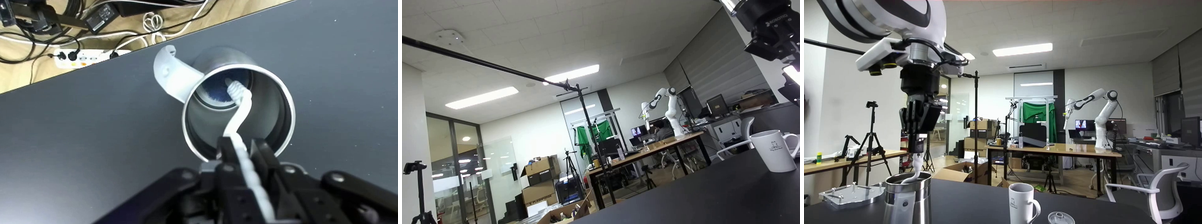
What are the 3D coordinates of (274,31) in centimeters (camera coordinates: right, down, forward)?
(10.8, -11.6, 42.6)

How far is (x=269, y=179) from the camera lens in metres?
0.136

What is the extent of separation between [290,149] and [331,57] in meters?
0.151

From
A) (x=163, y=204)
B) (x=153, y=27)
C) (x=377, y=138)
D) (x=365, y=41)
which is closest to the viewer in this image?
(x=163, y=204)

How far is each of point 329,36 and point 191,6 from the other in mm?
793

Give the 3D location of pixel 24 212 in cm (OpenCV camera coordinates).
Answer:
(-31.4, 18.0, 50.5)

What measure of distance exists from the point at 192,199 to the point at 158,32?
1102mm

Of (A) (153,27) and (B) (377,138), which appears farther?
(A) (153,27)

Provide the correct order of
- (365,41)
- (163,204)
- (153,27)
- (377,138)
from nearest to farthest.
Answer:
(163,204)
(365,41)
(377,138)
(153,27)

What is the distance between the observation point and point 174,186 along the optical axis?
111 mm

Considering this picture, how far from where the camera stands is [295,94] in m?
0.447

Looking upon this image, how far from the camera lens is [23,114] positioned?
0.463 metres

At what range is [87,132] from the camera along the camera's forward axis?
0.468 meters

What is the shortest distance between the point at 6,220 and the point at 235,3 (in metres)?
0.999

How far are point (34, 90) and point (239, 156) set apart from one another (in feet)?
1.365

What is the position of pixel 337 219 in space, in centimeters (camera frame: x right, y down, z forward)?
(4.2, 3.3, 8.9)

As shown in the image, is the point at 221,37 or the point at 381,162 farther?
the point at 381,162

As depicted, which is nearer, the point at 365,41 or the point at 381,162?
the point at 365,41

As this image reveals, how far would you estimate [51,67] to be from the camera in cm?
119.7

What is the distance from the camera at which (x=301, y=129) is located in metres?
0.460

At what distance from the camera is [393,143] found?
0.463 metres

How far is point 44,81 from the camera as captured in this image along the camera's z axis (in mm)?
449

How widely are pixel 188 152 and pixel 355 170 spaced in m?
0.272
